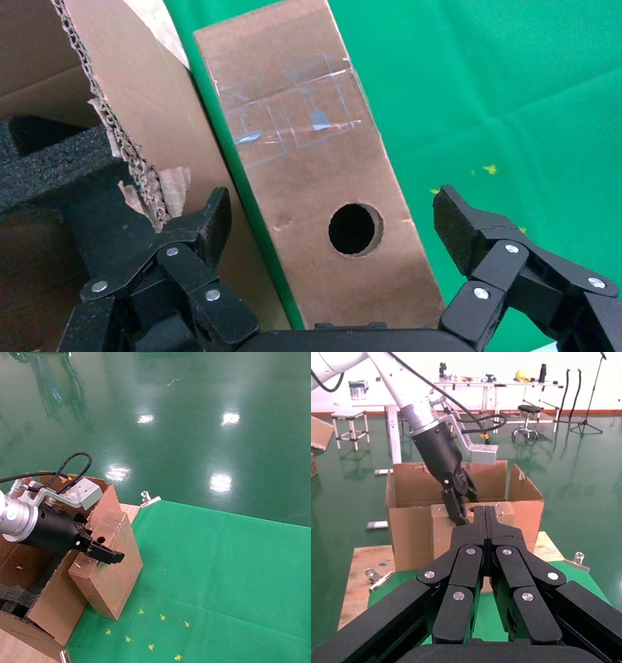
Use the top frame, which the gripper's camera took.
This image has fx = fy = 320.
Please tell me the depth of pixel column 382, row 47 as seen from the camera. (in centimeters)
roughly 35.5 cm

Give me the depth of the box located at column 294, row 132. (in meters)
roughly 0.139 m

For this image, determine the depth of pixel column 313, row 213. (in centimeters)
roughly 13.8 cm

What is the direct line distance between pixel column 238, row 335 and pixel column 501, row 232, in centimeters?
roughly 9.7 cm

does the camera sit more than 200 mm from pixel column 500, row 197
yep

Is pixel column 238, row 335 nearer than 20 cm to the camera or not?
yep

